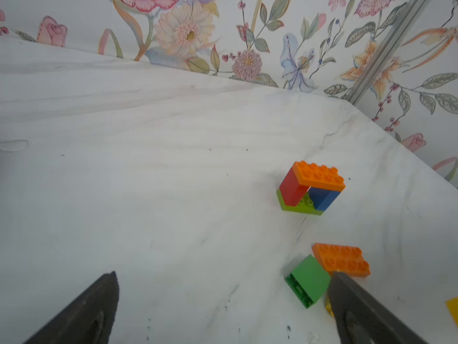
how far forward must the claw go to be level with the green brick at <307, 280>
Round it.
8 centimeters.
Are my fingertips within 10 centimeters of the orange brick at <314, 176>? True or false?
False.
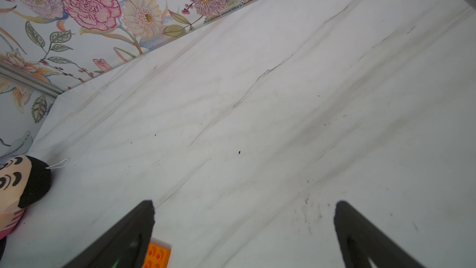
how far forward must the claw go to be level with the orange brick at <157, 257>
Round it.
8 centimeters.
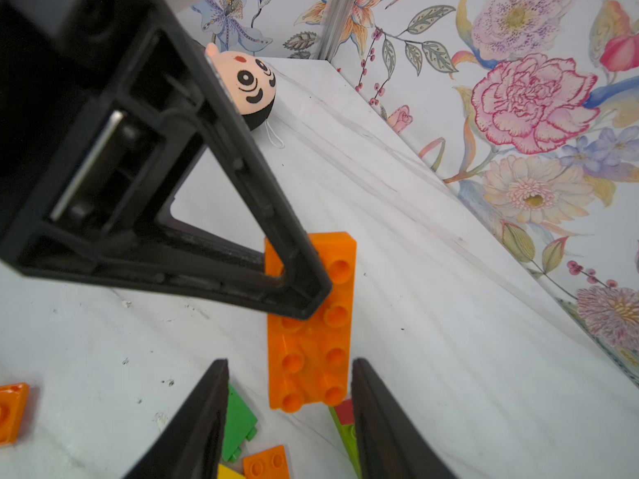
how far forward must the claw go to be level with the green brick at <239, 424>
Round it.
6 centimeters.
